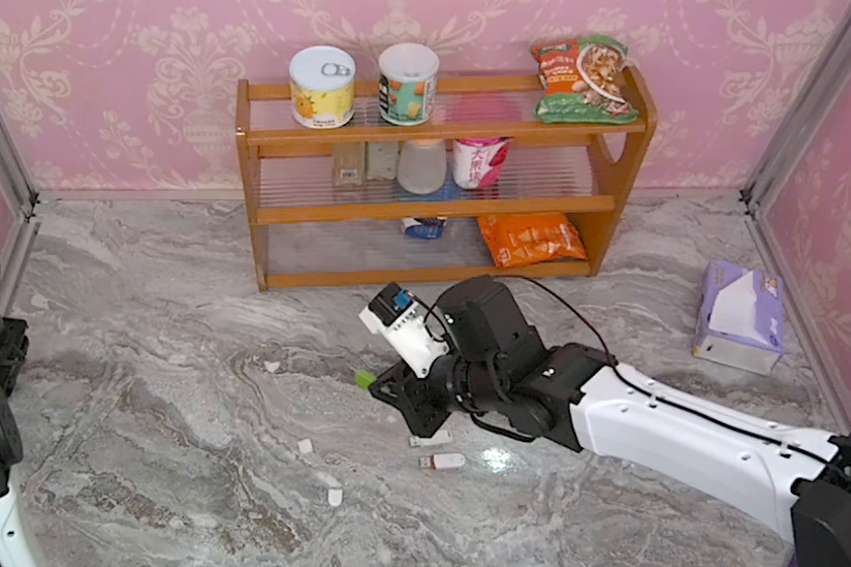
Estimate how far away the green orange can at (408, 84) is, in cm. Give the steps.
Endpoints: (408, 41), (408, 126)
Actual size ≈ 9.6 cm
Size in pixels = 126 − 41 = 85 px
Focal length ≈ 770 px
Distance = focal length × actual size ÷ size in pixels = 770 × 9.6 ÷ 85 = 87.0 cm
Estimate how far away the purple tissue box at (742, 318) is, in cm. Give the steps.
Endpoints: (736, 369), (749, 268)
Actual size ≈ 13.7 cm
Size in pixels = √((749 − 736)² + (369 − 268)²) = 102 px
Distance = focal length × actual size ÷ size in pixels = 770 × 13.7 ÷ 102 = 103.4 cm
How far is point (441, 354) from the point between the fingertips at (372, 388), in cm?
11.2
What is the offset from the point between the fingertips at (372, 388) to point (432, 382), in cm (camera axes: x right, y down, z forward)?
5.6, -2.2, -9.9
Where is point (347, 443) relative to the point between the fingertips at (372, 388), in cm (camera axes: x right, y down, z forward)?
-2.8, 8.5, 10.5
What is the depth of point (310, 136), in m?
0.884
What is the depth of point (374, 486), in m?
0.926
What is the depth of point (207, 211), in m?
1.214
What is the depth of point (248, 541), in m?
0.881
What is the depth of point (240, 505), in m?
0.913
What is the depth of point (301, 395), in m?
1.002
